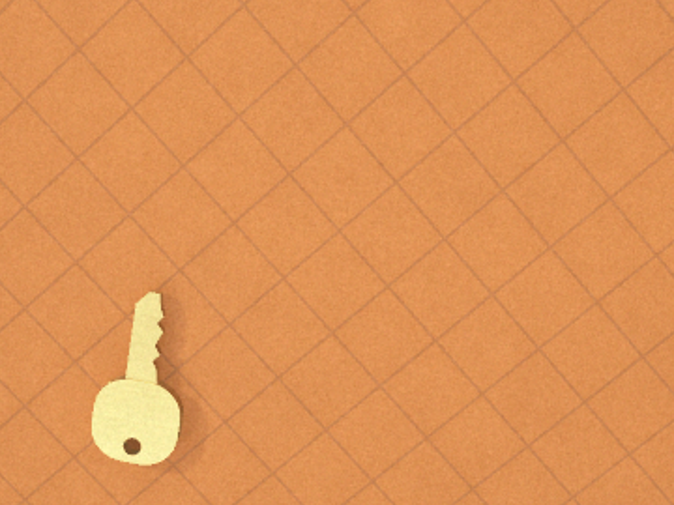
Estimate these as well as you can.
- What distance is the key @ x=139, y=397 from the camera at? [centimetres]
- Roughly 20.7 centimetres
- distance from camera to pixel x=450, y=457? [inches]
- Roughly 8.2 inches
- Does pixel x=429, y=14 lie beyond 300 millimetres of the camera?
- No
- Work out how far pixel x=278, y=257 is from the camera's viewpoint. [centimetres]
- Roughly 20.3 centimetres
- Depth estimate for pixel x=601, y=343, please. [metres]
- Roughly 0.202 metres
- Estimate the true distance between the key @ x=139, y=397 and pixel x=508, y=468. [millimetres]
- Roughly 81 millimetres
